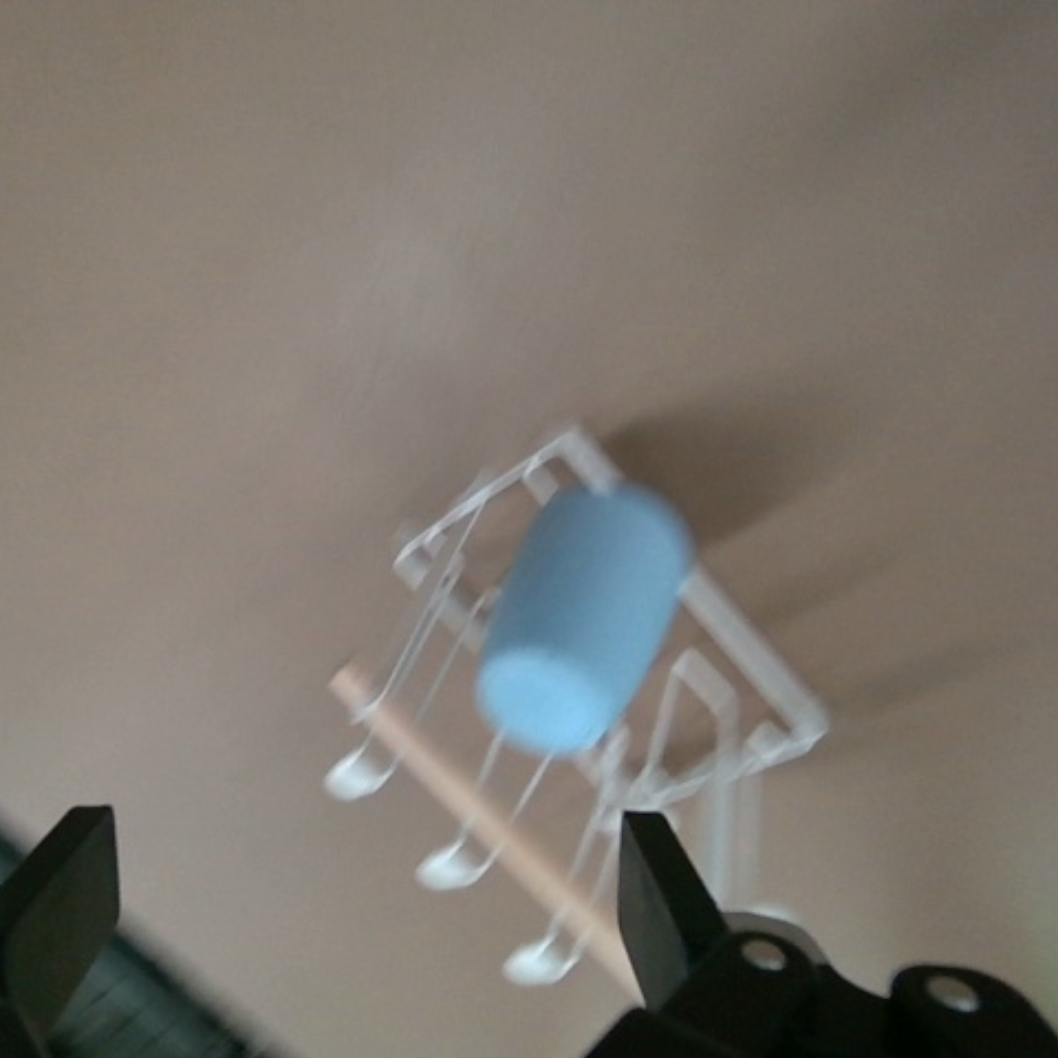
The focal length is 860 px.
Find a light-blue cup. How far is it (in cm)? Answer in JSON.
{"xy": [585, 618], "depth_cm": 32.3}
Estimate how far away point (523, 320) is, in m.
0.419
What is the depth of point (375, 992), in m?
0.803
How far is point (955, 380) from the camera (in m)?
0.368
